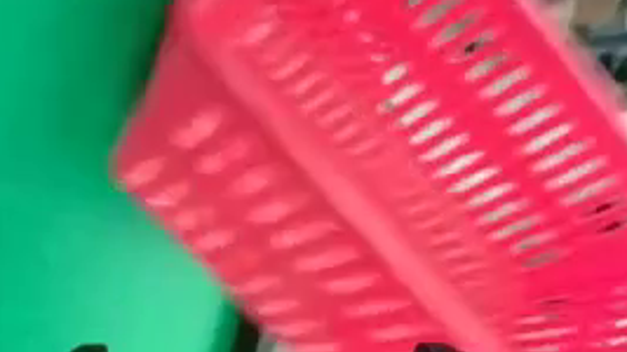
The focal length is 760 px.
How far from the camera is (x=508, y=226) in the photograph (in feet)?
0.821

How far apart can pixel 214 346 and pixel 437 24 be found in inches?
9.76

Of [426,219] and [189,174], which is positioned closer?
[189,174]

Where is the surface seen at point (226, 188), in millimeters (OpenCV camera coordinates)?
(-17, 2, 142)

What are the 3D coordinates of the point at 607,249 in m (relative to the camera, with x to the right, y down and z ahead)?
(0.087, 0.023, 0.244)

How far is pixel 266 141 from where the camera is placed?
13.4 centimetres

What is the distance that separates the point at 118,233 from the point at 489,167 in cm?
17.2

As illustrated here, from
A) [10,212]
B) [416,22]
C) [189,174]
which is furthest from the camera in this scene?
[10,212]

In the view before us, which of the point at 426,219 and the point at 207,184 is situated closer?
the point at 207,184

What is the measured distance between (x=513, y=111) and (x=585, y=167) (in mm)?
27

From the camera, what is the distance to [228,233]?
14.9 cm

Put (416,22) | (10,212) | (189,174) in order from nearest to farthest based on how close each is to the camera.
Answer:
(189,174)
(416,22)
(10,212)

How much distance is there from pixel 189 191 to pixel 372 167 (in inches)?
4.00

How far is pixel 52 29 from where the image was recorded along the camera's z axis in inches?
11.91

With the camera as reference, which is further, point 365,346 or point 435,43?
point 435,43

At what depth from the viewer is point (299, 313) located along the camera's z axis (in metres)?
0.156

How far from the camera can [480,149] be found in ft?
0.800

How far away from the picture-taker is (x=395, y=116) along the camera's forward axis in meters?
0.244

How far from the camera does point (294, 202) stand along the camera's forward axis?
0.463 feet

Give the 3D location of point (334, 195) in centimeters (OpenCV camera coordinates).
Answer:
(0.3, 0.4, 13.8)

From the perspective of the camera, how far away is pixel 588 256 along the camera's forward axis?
24.7cm

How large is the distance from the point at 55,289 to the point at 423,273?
7.96 inches

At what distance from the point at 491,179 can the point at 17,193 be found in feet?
0.566
